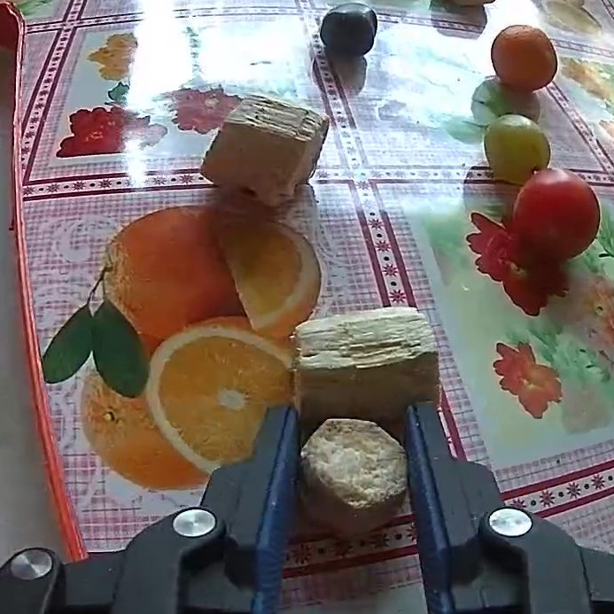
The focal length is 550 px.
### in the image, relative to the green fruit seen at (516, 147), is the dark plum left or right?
Left.

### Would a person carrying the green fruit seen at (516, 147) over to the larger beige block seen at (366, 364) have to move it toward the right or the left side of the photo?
Left.

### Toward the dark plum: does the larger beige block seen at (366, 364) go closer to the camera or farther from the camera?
Farther.

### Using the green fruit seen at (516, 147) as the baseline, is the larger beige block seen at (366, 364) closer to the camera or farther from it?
Closer.

